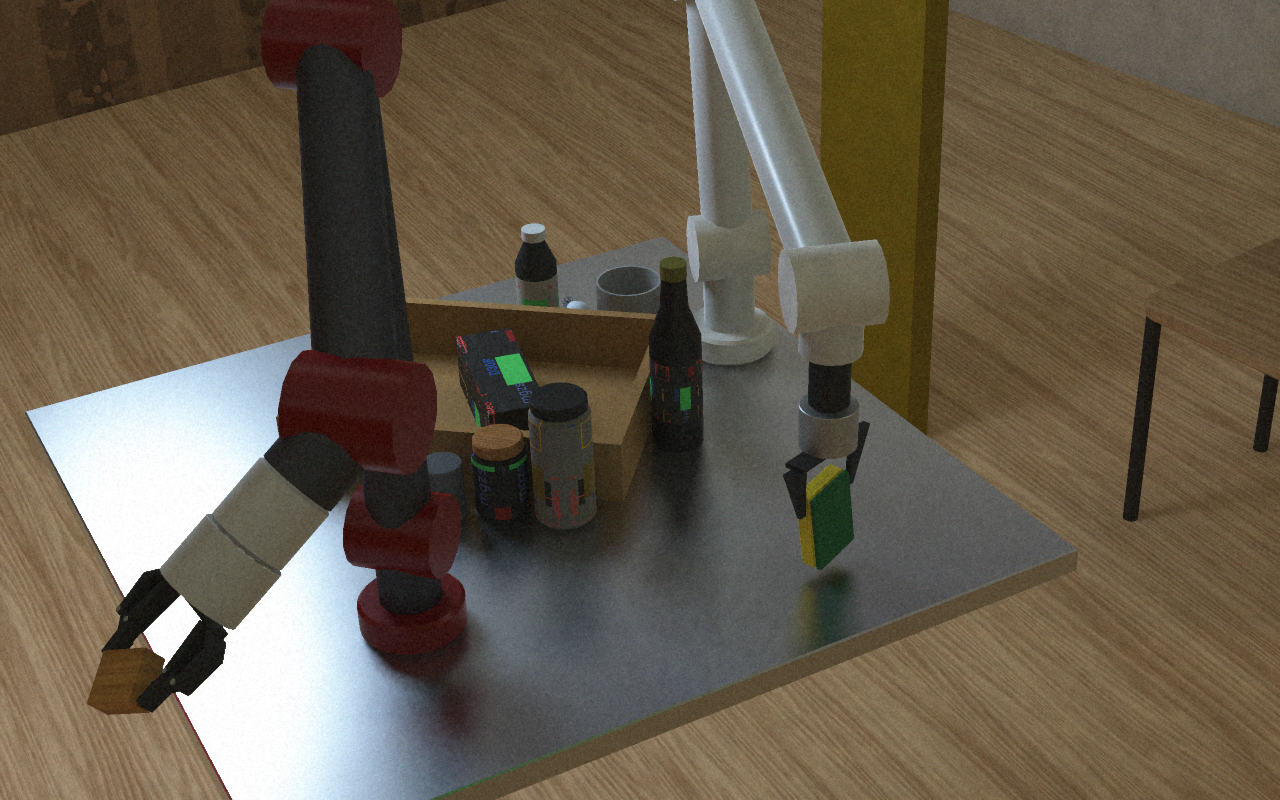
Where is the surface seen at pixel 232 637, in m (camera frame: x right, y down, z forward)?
(-0.414, 0.241, 1.925)

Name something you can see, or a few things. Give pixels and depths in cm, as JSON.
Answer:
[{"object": "jar", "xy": [500, 472], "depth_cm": 204.6}]

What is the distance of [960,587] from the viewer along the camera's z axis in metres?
1.954

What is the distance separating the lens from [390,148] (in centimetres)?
519.4

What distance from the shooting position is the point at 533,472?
2.048 metres

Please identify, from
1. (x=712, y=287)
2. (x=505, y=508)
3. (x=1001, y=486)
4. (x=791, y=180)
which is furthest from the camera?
(x=1001, y=486)

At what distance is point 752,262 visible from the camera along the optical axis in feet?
7.558

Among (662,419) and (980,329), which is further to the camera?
(980,329)

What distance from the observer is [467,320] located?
7.778 ft

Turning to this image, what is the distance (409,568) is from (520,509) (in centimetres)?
25.7

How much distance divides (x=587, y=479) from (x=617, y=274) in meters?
0.468

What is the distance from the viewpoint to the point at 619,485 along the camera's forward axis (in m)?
2.100

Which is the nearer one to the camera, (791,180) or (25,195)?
(791,180)

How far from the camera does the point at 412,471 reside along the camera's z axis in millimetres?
1404

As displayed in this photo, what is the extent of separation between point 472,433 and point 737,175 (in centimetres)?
46.6

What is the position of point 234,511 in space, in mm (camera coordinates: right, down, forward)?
(-294, 81, 1375)

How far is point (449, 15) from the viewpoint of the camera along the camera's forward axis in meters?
6.099

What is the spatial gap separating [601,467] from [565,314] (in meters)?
0.308
